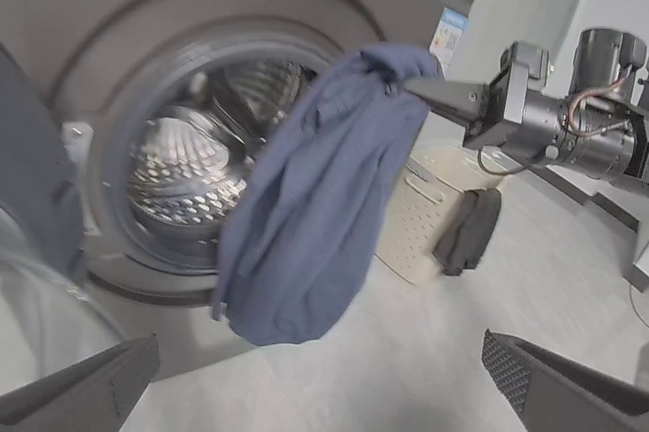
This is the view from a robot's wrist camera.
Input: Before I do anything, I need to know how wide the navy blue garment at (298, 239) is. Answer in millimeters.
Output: Something like 120 millimeters.
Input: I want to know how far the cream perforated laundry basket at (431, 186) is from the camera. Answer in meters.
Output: Maybe 0.861 meters.
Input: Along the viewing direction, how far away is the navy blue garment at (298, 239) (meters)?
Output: I'd say 0.283 meters.
